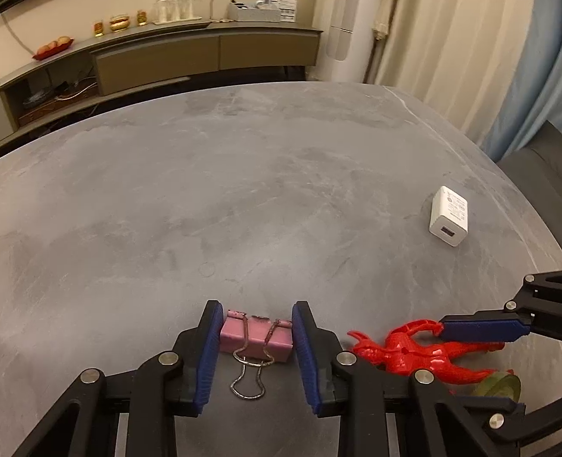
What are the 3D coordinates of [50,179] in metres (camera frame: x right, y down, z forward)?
(-0.209, -0.049, 0.170)

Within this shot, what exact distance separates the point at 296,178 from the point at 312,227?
4.9cm

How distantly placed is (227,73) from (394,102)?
121.3 centimetres

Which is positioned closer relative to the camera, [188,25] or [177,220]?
[177,220]

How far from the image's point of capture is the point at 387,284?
0.502 ft

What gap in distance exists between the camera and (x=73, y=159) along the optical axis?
0.190 meters

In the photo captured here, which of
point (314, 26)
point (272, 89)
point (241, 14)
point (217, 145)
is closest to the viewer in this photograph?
point (217, 145)

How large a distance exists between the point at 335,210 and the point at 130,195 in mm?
149

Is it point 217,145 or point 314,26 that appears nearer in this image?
point 217,145

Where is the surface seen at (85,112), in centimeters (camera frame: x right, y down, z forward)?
(-100.3, -62.8, 100.7)

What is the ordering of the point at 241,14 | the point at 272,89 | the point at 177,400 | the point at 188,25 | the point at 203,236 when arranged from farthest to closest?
the point at 241,14 → the point at 188,25 → the point at 272,89 → the point at 203,236 → the point at 177,400

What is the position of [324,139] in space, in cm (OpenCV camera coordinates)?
(4.4, -8.7, 24.9)

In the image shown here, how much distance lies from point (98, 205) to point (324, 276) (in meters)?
0.164

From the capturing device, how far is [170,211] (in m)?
0.165

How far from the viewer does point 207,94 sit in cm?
29.1

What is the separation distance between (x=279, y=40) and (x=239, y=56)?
0.234 m

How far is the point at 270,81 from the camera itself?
4.772 feet

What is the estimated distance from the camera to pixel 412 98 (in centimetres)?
42.6

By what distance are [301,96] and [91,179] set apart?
26.5cm

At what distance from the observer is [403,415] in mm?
62

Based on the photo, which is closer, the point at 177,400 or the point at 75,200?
the point at 177,400

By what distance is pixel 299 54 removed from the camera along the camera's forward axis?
1239mm

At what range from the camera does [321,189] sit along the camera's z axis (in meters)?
0.198
